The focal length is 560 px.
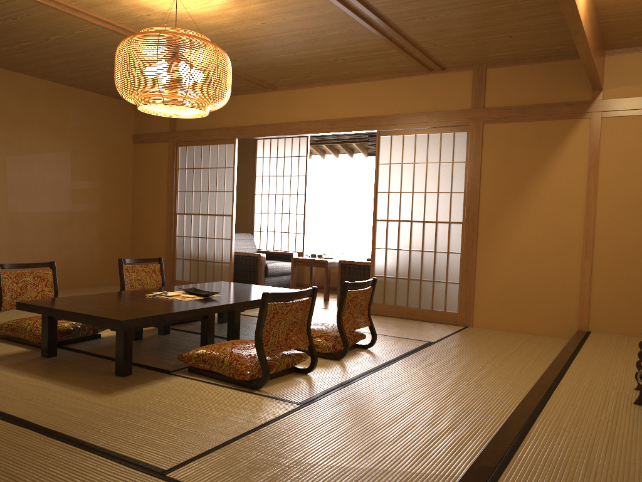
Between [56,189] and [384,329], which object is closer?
[384,329]

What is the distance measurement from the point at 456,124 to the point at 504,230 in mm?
1126

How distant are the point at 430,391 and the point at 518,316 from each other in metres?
2.33

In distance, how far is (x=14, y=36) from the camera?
4.99m

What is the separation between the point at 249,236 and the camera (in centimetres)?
795

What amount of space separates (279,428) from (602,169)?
12.4 ft

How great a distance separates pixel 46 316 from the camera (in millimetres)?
3559

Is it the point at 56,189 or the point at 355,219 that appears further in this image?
the point at 355,219

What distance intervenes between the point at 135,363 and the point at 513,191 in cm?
360

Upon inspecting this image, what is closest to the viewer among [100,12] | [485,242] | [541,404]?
[541,404]

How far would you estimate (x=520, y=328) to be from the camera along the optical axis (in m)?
5.13

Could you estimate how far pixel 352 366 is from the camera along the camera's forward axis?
12.0ft

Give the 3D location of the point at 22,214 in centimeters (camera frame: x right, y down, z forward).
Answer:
(-344, -43, 641)

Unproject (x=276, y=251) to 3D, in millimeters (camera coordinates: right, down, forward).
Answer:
(-638, -11, 7912)

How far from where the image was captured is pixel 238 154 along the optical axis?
29.2ft

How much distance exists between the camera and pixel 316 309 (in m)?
6.07

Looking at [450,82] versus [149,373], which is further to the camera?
[450,82]

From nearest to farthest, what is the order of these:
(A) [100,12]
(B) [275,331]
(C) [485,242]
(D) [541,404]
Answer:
1. (D) [541,404]
2. (B) [275,331]
3. (A) [100,12]
4. (C) [485,242]

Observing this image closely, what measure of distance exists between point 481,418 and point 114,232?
6.07m

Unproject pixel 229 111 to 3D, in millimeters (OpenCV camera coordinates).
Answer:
(-1121, -1727, 6829)

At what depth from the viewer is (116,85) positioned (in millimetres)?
3882

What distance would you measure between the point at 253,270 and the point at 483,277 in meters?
3.03

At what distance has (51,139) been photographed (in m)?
6.66
